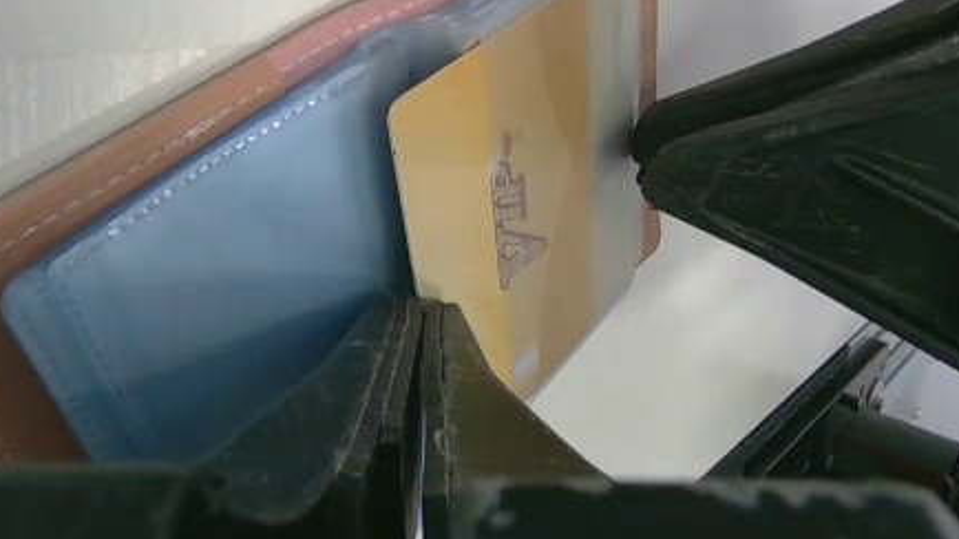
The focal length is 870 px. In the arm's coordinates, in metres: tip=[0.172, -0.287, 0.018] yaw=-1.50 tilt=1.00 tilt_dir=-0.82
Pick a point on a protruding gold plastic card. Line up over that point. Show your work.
Protruding gold plastic card: pixel (522, 197)
Spot straight below the gripper: (378, 291)
Error right in the image ≈ 0.029 m
Error up in the image ≈ 0.013 m
Image right, in the arm's axes = (cos(yaw), sin(yaw)) = (cos(-1.50), sin(-1.50)) = (0.071, -0.997)
Image up, in the arm's axes = (-sin(yaw), cos(yaw)) = (0.997, 0.071)
Move = error right × image right + error up × image up = 0.029 × (0.071, -0.997) + 0.013 × (0.997, 0.071) = (0.015, -0.028) m
New position = tip + move = (0.172, -0.287) + (0.015, -0.028) = (0.187, -0.315) m
Length of the move = √(0.015² + (-0.028)²) = 0.032 m
Lined up already (within 0.02 m)? 0.032 ≥ 0.02, so no
